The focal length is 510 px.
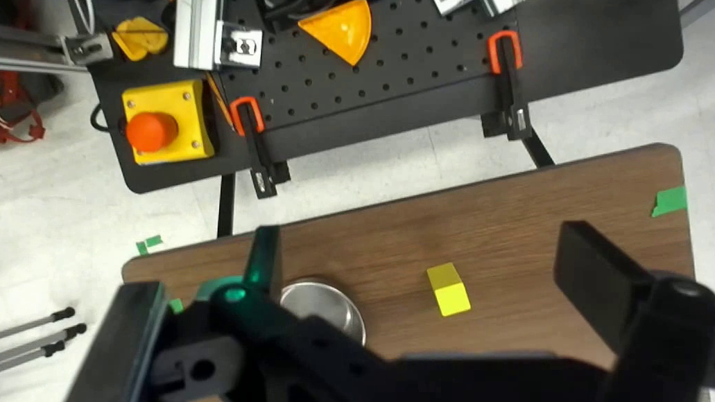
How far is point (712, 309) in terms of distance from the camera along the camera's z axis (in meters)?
0.117

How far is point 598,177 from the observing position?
1.828ft

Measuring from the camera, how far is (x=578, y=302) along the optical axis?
0.153 m

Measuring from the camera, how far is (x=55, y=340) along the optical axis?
1.339 metres

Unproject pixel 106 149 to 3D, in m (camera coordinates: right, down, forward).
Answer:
(-0.657, -0.135, 1.298)

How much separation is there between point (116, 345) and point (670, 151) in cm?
59.1

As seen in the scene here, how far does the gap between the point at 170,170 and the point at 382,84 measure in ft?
0.822

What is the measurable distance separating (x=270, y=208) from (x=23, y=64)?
791 millimetres

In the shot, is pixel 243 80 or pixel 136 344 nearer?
pixel 136 344

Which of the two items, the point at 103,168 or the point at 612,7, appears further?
the point at 103,168

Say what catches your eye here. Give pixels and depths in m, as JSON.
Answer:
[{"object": "black pegboard bench", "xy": [371, 86], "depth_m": 0.518}, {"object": "bowl", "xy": [320, 299], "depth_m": 0.589}, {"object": "yellow stop-button box", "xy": [177, 138], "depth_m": 0.492}]

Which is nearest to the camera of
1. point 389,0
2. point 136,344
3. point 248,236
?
point 136,344

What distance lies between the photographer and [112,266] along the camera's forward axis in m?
1.363

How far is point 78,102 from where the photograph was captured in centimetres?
127.3

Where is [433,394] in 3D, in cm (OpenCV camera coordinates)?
(1.1, 3.0, 7.9)

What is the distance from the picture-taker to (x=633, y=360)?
9.1cm

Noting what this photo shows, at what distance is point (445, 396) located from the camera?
3.20 inches

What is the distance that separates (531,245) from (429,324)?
145mm
